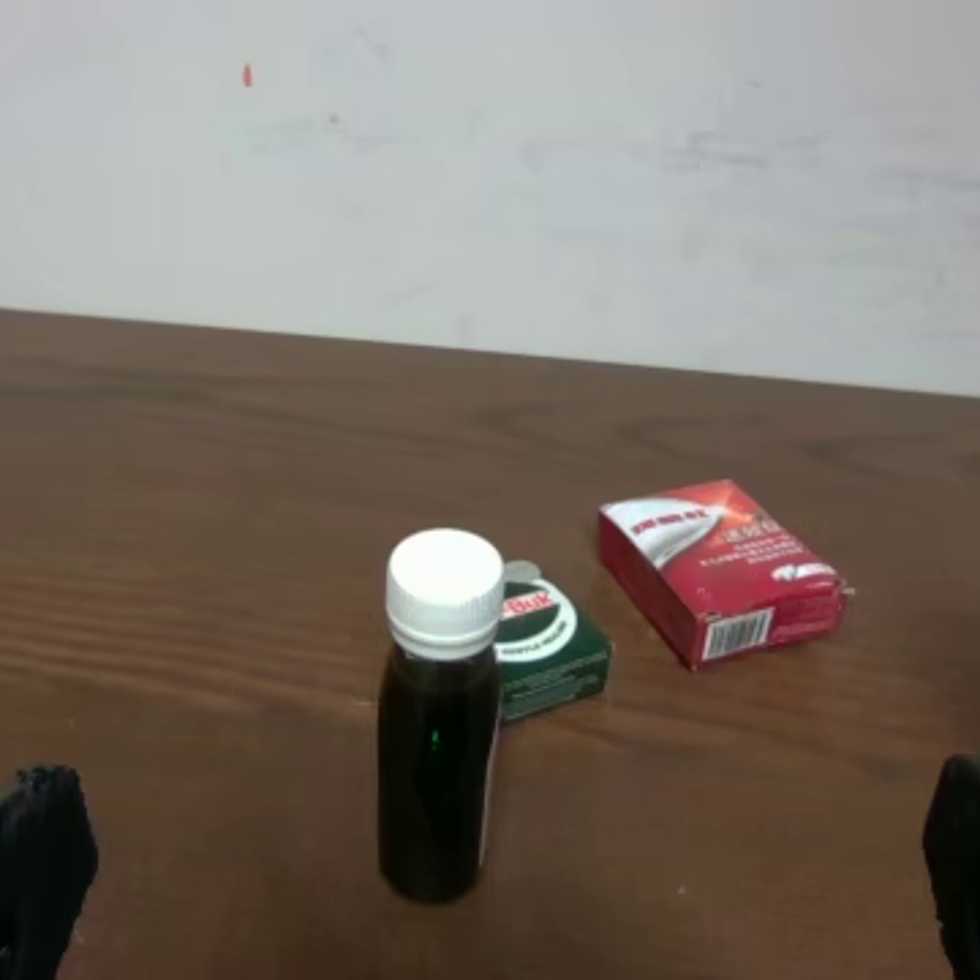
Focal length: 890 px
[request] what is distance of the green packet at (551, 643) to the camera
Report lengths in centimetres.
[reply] 32.4 centimetres
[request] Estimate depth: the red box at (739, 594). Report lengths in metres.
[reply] 0.349 metres
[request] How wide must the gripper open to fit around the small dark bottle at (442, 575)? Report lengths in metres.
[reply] 0.031 metres
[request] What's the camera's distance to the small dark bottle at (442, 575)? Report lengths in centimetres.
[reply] 21.4 centimetres
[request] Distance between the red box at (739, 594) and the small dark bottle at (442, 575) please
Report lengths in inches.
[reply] 6.9 inches
